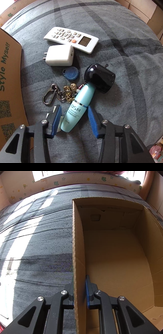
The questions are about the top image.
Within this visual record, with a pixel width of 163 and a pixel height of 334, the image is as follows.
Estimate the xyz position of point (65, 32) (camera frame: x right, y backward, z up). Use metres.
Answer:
(-0.036, -0.155, 0.117)

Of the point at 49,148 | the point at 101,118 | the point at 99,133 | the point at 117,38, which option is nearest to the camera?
the point at 99,133

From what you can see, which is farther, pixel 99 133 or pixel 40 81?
pixel 40 81

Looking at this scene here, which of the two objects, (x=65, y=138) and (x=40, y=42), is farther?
(x=40, y=42)

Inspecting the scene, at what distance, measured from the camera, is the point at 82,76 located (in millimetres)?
141

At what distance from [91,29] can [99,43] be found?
52 millimetres

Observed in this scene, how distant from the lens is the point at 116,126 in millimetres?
70

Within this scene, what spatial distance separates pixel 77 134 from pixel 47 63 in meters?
0.15

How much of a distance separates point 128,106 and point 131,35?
0.18 metres

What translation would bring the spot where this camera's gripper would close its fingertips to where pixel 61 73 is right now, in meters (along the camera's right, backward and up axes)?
(-0.029, -0.023, 0.062)

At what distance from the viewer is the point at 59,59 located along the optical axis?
132 mm

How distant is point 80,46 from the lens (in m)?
0.14

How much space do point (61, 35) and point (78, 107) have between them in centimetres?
15.6

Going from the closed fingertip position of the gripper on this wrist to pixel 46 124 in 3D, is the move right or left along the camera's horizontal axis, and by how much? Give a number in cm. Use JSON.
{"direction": "left", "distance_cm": 2.6}

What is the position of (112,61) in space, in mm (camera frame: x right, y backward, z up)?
(61, -140, 39)

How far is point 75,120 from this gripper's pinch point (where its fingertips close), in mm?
22

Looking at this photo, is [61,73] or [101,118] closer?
[101,118]

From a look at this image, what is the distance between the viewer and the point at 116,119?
0.12m

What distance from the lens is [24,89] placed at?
0.14 m

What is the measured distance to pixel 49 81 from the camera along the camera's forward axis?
14.5cm

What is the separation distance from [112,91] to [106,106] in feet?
0.10

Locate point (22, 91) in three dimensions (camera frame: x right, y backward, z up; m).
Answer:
(-0.138, -0.143, -0.021)

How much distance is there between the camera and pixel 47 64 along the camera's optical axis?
157 millimetres

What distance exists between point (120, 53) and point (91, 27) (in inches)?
3.98

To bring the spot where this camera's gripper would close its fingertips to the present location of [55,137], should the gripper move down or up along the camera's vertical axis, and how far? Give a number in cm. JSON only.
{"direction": "down", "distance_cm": 6.5}

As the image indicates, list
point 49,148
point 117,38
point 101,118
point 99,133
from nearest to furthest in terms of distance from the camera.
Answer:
point 99,133 < point 101,118 < point 49,148 < point 117,38

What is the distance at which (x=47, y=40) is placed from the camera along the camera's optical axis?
17.4 cm
